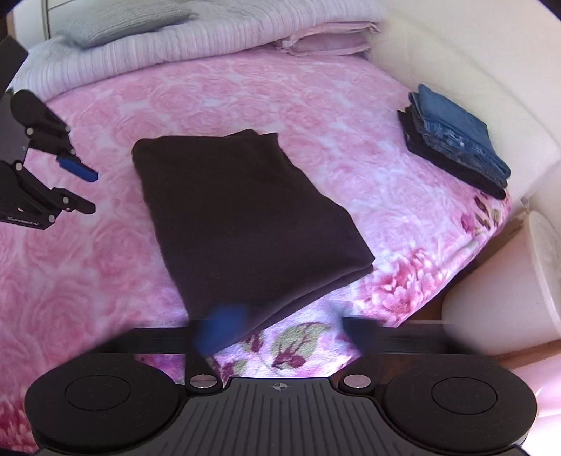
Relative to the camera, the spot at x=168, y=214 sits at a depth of 323 millimetres.
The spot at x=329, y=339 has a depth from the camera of 300 millimetres.
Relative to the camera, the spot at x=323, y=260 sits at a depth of 328 millimetres.
